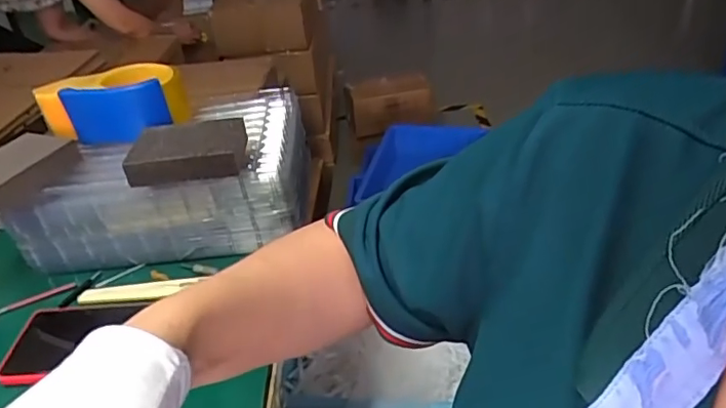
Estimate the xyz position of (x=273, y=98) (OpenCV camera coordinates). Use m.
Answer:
(-0.102, -0.119, 0.651)

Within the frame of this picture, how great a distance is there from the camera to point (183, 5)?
1.92 metres

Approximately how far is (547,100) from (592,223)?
0.217 ft

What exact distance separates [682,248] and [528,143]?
0.284ft

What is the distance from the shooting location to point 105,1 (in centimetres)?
145.9

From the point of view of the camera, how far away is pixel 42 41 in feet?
5.70

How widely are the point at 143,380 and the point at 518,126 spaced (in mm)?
200

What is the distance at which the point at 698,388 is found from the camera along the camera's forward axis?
185 mm

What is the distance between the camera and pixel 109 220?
546mm

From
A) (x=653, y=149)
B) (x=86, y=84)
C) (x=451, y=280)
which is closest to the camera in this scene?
(x=653, y=149)

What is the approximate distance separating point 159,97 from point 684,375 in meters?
0.52

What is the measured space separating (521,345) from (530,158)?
3.29 inches

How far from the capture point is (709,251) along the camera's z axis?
18.5 centimetres

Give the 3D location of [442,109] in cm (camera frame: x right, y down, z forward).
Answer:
(31.9, -38.1, 229.8)

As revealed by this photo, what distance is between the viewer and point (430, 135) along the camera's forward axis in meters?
1.60

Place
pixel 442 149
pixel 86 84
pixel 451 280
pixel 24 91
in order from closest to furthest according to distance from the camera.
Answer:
pixel 451 280, pixel 86 84, pixel 24 91, pixel 442 149

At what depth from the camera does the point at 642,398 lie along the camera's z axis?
0.623ft

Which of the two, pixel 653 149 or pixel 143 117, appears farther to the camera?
pixel 143 117

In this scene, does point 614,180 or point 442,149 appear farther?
point 442,149

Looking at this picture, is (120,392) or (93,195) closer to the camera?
(120,392)

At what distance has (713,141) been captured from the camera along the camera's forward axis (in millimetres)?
215

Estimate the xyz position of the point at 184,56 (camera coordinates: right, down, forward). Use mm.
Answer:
(-550, -452, 1759)
